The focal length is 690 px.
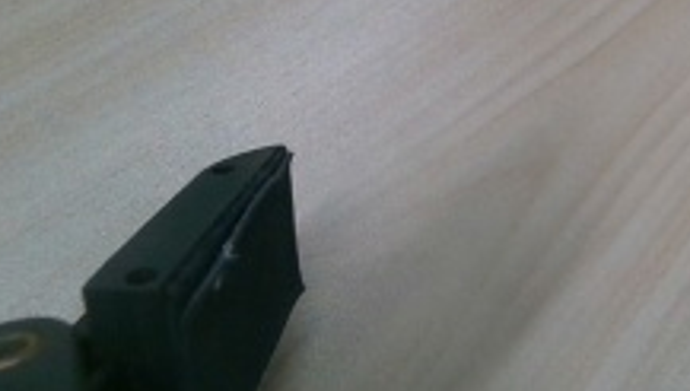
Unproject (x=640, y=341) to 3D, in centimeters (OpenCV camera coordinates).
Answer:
(5.6, 2.8, 12.6)

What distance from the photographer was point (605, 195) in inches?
5.27

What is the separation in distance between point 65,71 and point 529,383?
9.8 centimetres

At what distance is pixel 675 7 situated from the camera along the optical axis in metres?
0.15

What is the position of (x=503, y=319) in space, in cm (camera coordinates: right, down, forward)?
(2.9, 2.3, 12.5)

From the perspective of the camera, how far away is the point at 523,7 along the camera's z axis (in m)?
0.14

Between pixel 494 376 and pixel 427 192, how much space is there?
3.5cm

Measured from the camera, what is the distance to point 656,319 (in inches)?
5.03

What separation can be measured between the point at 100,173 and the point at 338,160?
1.56 inches

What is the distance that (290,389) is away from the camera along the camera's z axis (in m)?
0.12

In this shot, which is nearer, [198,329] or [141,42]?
[198,329]

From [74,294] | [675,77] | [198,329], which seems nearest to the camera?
[198,329]

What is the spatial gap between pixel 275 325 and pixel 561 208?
0.215ft

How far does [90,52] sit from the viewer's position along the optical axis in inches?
5.11

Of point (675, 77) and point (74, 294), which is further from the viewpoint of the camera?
point (675, 77)

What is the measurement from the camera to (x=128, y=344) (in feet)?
0.23

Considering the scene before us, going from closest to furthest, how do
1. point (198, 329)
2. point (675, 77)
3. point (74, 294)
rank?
1. point (198, 329)
2. point (74, 294)
3. point (675, 77)

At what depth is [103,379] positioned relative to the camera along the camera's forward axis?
72 millimetres

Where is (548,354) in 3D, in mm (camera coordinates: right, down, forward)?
(37, 29, 124)

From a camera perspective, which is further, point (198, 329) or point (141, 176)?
point (141, 176)

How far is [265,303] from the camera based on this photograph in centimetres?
9.0

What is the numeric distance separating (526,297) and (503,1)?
0.209 feet
